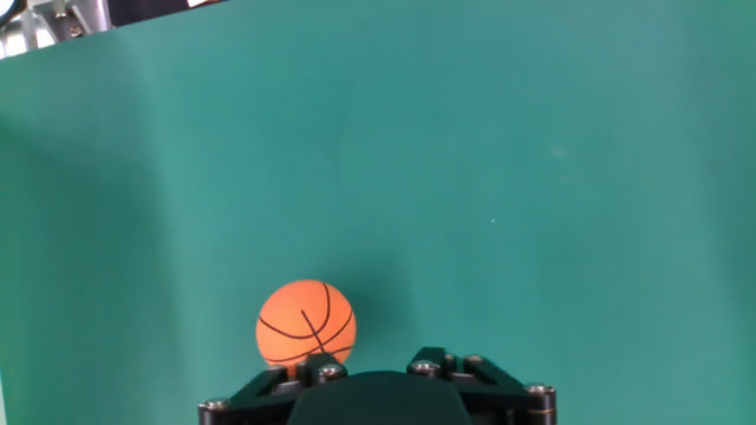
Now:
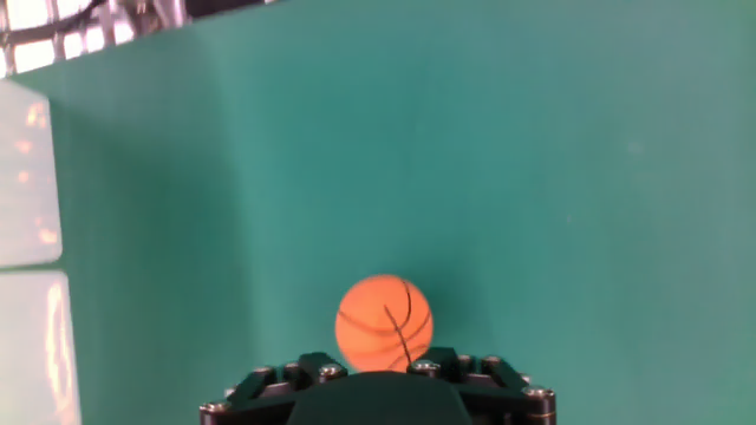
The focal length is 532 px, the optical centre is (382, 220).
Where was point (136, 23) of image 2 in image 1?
[57, 30]
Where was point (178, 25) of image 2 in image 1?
[101, 32]
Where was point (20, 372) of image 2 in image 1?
out of view
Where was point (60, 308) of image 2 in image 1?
out of view
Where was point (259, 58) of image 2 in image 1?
[174, 60]
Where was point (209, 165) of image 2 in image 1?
[128, 165]
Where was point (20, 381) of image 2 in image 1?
out of view
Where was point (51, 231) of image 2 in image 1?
out of view
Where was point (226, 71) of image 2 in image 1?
[142, 74]
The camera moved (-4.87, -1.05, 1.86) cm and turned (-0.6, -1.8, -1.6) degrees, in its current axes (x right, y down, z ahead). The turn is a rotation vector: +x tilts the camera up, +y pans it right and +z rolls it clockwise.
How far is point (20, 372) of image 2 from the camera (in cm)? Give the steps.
In image 1: out of view, so can't triangulate
Depth ≈ 36.4 cm
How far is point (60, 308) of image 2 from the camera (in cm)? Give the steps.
In image 1: out of view, so can't triangulate
Depth ≈ 36.8 cm
